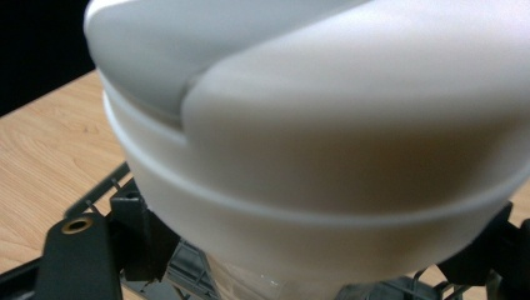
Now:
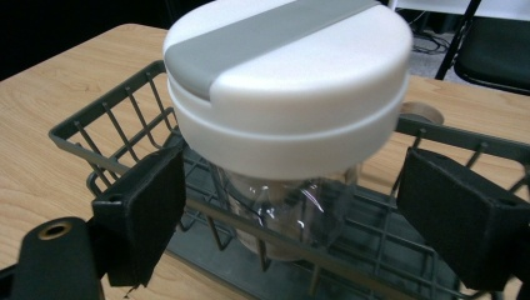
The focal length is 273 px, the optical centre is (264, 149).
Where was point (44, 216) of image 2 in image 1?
hidden
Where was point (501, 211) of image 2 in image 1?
on the gripper
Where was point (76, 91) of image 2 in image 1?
[75, 133]
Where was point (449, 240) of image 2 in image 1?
on the gripper
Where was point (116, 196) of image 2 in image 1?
on the gripper
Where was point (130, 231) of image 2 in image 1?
on the gripper
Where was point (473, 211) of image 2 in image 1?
on the gripper
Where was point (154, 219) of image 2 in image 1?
on the gripper
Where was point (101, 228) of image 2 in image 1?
on the gripper
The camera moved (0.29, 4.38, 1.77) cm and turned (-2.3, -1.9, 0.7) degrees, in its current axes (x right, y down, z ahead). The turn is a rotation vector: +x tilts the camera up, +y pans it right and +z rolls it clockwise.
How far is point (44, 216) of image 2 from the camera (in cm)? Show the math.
In image 1: hidden, so can't triangulate
Estimated depth: about 23.0 cm
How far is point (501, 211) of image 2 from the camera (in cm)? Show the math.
In image 1: it moves with the camera, so can't triangulate
Estimated depth: about 6.0 cm
